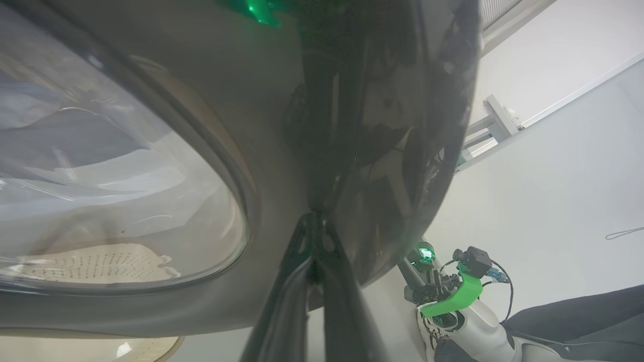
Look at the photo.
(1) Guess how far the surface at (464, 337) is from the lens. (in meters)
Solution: 0.333
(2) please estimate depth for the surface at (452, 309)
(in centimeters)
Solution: 32.9
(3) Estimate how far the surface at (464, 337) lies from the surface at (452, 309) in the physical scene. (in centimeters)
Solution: 4.8
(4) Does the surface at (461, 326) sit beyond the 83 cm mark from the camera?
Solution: No.
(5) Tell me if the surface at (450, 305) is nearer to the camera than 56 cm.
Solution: Yes.
